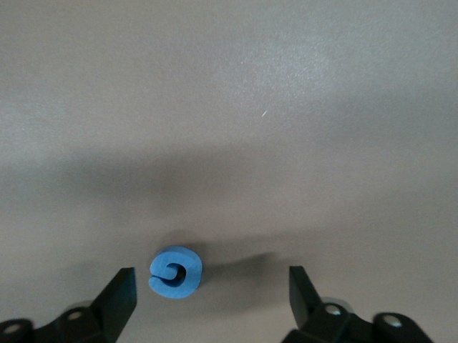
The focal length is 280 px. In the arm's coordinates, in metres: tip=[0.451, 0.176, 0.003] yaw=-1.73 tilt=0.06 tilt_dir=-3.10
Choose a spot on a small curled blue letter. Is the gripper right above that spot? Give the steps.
Small curled blue letter: at (176, 272)
Going straight down, the gripper lands at: (213, 264)
Offset right in the image ≈ -0.022 m
Offset up in the image ≈ -0.001 m
Image right, in the arm's axes = (cos(yaw), sin(yaw)) = (cos(-1.73), sin(-1.73)) = (-0.159, -0.987)
Image up, in the arm's axes = (-sin(yaw), cos(yaw)) = (0.987, -0.159)
Move = offset right × image right + offset up × image up = -0.022 × (-0.159, -0.987) + (-0.001) × (0.987, -0.159) = (0.003, 0.022) m
New position = tip + move = (0.451, 0.176) + (0.003, 0.022) = (0.454, 0.198) m
Length of the move = √(0.003² + 0.022²) = 0.022 m
Lined up (within 0.02 m)? 0.022 ≥ 0.02, so no
